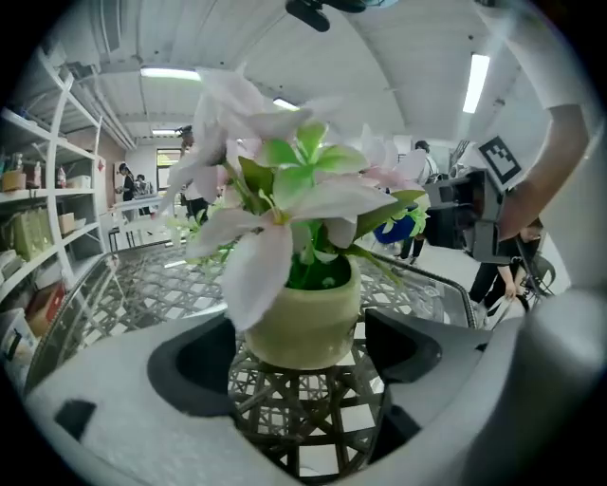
For this image, determine the depth of the surface at (375, 302).
Approx. 20.3 centimetres.
Any idea how far the surface at (395, 255) is from the surface at (375, 302)?
Approx. 216.3 centimetres.
Is the gap between the camera and the surface at (395, 255) smaller than 500 centimetres?
Yes.
